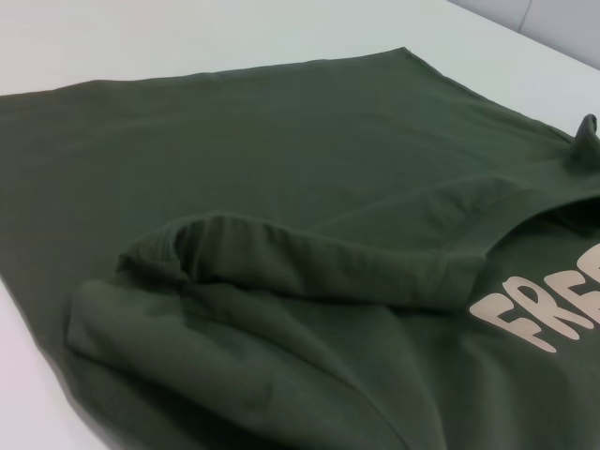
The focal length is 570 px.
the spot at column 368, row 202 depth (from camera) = 39.6 centimetres.
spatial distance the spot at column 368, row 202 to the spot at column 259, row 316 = 15.5 centimetres.
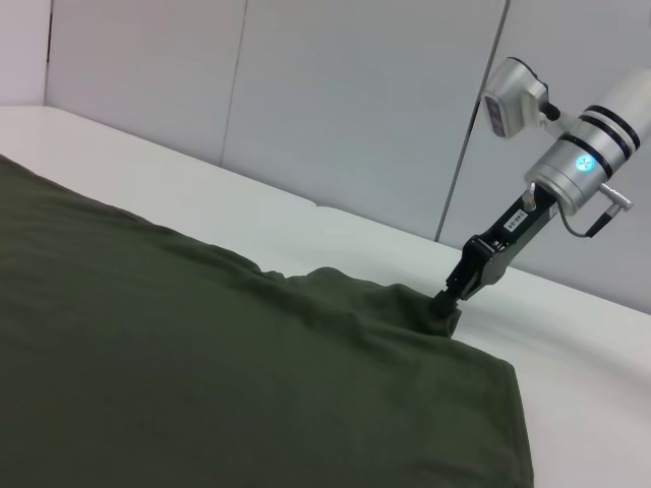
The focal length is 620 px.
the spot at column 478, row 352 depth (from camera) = 53.5 centimetres.
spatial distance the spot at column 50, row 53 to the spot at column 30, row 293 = 75.6 centimetres.
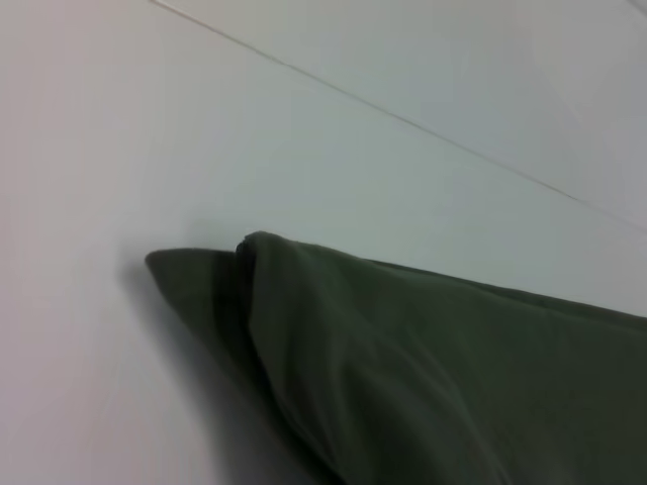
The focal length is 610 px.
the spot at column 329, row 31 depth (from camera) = 40.8 centimetres.
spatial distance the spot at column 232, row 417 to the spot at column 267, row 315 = 4.3 centimetres.
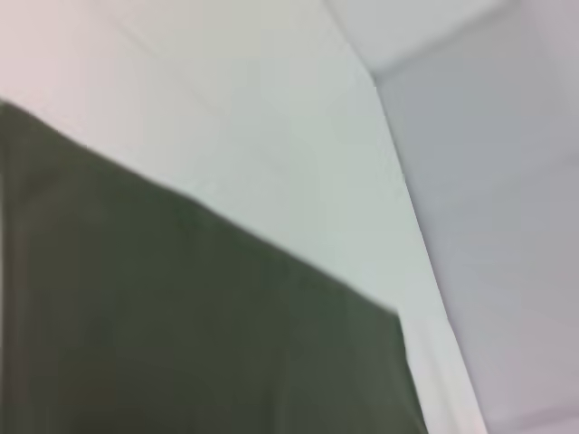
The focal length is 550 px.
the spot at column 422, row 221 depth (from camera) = 109.8 centimetres.
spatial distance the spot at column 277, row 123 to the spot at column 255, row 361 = 30.7 centimetres.
